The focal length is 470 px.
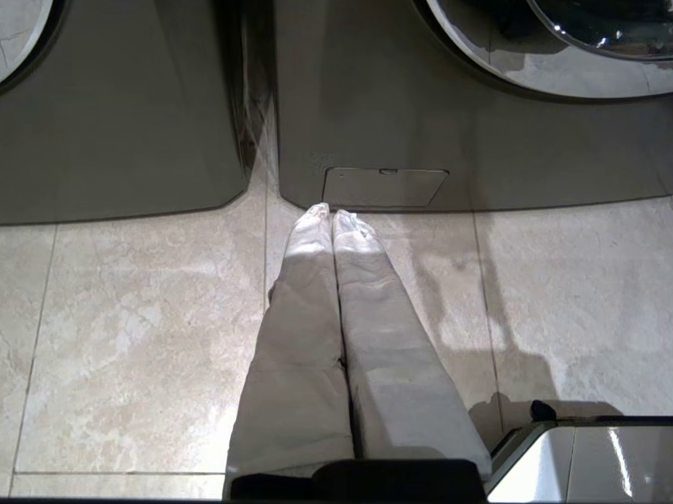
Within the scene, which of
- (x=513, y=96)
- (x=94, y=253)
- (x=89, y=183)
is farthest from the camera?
(x=94, y=253)

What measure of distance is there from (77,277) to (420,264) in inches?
20.76

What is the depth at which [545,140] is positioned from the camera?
1.960ft

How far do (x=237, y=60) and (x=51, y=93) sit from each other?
0.649 ft

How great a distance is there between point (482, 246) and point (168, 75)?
1.743 ft

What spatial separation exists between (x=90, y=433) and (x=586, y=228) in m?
0.809

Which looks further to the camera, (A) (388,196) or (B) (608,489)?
(A) (388,196)

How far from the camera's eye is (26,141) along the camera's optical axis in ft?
1.667

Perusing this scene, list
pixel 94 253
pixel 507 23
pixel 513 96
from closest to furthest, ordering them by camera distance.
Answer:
1. pixel 507 23
2. pixel 513 96
3. pixel 94 253

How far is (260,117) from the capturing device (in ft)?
2.614

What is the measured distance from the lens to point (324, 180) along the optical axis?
26.06 inches

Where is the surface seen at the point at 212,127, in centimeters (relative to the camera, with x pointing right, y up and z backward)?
(-15.0, 15.1, -56.5)

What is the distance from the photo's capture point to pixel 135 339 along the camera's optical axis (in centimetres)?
67.1

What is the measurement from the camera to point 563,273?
772 millimetres

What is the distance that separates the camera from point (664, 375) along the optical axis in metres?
0.731

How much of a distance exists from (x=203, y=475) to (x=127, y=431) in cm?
12.2

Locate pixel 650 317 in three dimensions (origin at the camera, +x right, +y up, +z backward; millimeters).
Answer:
(465, -98, -760)

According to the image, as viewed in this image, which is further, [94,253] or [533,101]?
[94,253]

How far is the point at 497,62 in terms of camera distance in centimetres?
45.0

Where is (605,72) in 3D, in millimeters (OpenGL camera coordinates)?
(249, 168, -473)

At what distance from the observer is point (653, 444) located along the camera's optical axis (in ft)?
1.456

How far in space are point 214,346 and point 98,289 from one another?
200 mm

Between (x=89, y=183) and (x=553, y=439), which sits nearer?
(x=553, y=439)
